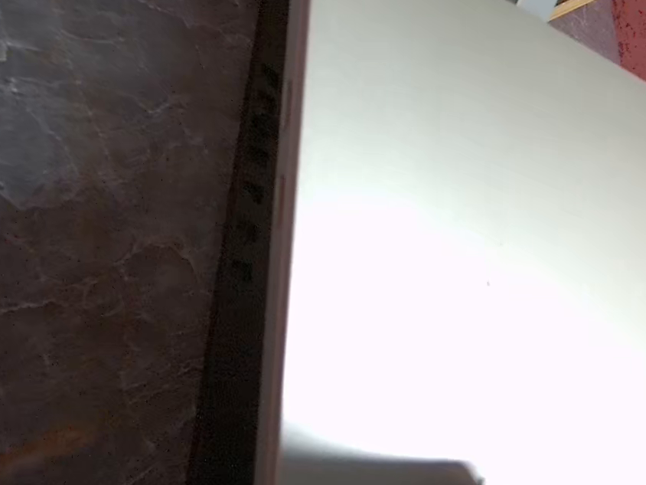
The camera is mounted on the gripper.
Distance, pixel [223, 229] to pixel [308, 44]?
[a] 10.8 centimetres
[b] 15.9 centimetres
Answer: [a]
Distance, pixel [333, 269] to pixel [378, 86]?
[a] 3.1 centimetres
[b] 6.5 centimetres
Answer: [a]
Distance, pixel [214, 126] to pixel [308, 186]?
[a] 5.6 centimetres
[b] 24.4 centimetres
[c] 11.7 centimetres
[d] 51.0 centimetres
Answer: [c]
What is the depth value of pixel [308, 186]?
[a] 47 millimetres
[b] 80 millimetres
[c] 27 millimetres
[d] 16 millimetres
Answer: [b]
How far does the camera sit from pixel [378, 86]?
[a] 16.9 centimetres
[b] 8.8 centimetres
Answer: [b]
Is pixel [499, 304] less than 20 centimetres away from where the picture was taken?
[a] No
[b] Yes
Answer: [b]
